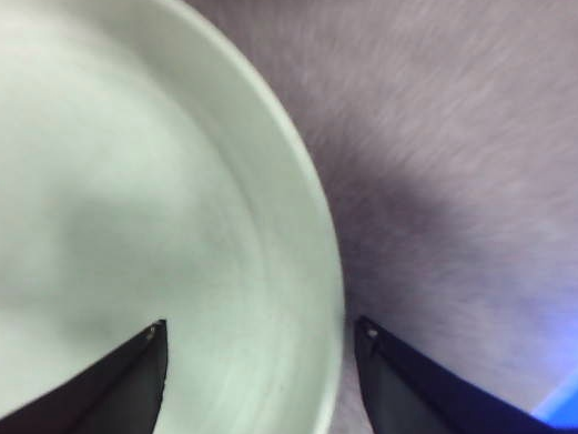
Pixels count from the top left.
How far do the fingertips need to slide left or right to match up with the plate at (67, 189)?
Close to 0.062 m to the left.
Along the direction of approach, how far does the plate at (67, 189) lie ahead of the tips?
Estimated 0.041 m.
